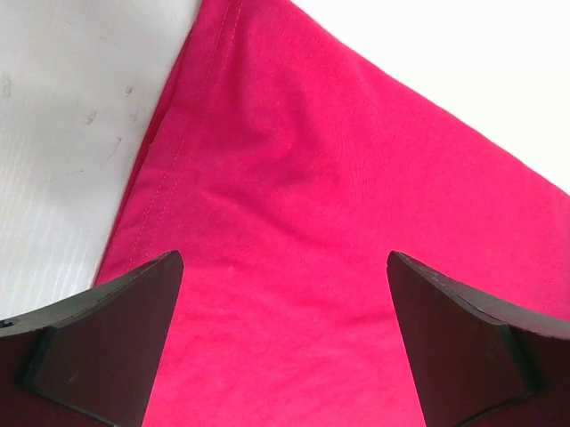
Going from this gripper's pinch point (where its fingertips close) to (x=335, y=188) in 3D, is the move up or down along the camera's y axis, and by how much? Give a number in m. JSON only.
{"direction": "up", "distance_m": 0.037}

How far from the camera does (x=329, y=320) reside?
24.2 cm

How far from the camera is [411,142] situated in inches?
8.98

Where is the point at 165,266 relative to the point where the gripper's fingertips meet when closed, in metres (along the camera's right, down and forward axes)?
(-0.044, 0.001, -0.019)

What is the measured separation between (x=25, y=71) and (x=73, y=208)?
0.067 m

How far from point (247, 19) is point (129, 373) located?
17.2 centimetres

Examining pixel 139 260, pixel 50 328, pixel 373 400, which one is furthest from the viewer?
pixel 373 400

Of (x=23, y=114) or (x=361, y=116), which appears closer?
(x=23, y=114)

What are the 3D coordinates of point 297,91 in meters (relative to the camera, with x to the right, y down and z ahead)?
(0.006, -0.073, 0.198)

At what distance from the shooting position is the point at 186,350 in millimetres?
217

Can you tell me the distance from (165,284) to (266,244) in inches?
3.61

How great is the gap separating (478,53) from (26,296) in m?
0.309

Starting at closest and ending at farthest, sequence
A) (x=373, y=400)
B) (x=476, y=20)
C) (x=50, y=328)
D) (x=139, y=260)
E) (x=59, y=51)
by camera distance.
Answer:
(x=50, y=328)
(x=59, y=51)
(x=139, y=260)
(x=476, y=20)
(x=373, y=400)

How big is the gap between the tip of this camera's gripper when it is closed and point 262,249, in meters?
0.068

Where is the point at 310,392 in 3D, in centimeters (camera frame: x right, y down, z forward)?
(1.7, 12.6, 25.2)

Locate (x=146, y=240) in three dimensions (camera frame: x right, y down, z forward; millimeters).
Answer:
(-78, 12, 194)

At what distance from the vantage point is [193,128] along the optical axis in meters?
0.187

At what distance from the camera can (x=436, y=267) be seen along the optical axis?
0.258 m

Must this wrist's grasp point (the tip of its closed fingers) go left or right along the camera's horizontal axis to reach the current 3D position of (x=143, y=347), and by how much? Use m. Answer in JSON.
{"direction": "left", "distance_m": 0.044}

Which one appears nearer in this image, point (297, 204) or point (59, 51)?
point (59, 51)

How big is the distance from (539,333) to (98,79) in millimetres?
197

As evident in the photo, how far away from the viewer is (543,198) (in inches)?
10.76

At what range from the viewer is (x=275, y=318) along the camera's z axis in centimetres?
23.0

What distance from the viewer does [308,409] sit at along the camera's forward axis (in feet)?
0.837

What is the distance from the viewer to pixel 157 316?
12.3cm

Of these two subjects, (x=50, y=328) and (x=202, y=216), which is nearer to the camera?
(x=50, y=328)

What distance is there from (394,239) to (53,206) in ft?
0.675
